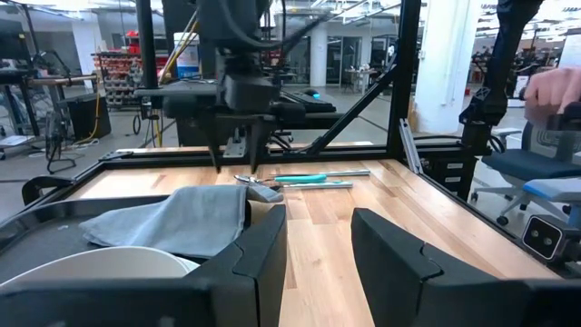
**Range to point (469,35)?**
3188 millimetres from the camera.

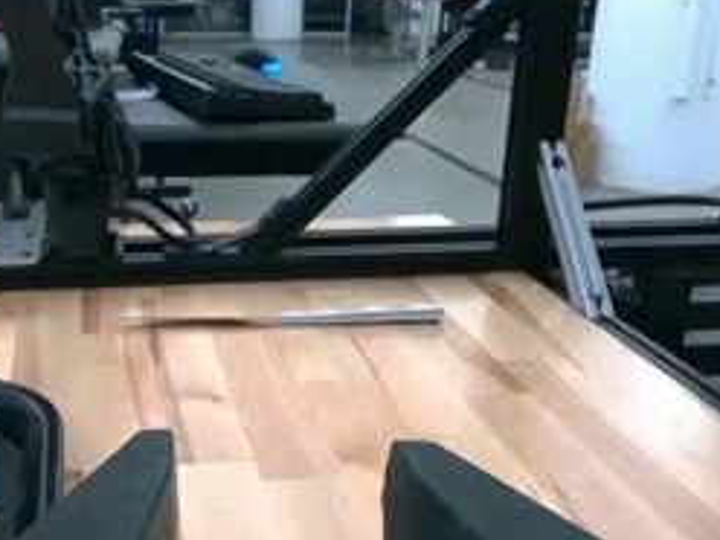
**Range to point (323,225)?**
797 millimetres from the camera.

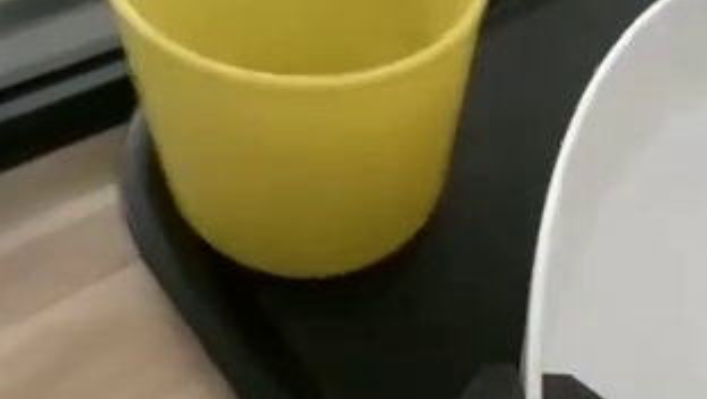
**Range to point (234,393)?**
192 millimetres from the camera.

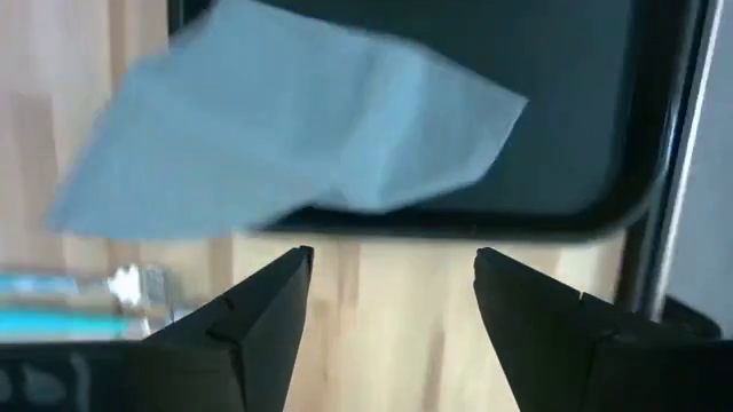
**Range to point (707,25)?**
255 millimetres from the camera.

